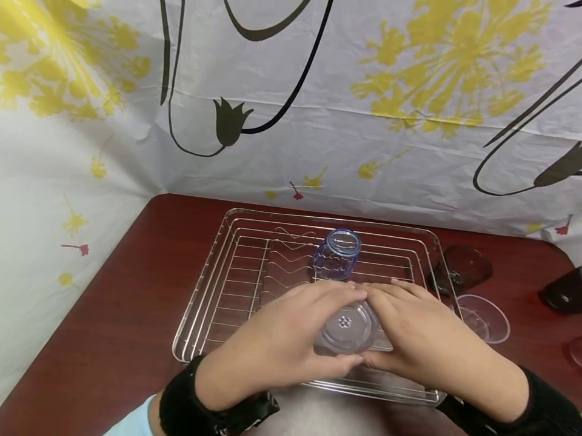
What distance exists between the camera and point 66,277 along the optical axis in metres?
0.484

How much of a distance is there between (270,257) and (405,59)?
44.1 cm

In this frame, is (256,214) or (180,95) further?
(256,214)

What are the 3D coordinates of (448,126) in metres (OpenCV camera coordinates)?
(0.262, -0.169, 0.482)

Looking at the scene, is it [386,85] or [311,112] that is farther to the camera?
[311,112]

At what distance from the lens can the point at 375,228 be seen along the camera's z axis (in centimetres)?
59.7

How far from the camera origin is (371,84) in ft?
1.440

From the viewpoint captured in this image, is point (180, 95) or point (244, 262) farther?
point (244, 262)

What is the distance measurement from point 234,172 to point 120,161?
22.9cm

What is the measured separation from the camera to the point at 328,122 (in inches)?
19.76

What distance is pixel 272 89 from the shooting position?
46.2 cm

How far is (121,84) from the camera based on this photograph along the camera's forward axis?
18.49 inches

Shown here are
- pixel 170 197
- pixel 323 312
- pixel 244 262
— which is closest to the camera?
pixel 323 312

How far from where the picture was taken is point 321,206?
2.216 ft

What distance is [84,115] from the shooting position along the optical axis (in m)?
0.435

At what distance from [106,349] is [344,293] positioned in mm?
425

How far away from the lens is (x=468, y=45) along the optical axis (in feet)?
1.275

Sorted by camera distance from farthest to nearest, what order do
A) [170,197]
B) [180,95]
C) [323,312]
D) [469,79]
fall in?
[170,197], [180,95], [469,79], [323,312]

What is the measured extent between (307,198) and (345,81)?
0.965ft

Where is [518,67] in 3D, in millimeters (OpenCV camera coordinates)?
(314, -231, 405)

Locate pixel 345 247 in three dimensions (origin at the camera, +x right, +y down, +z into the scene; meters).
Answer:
(0.101, 0.060, 0.533)

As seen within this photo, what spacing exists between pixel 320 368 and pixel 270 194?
0.467 metres

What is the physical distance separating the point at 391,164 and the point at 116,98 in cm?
51.0
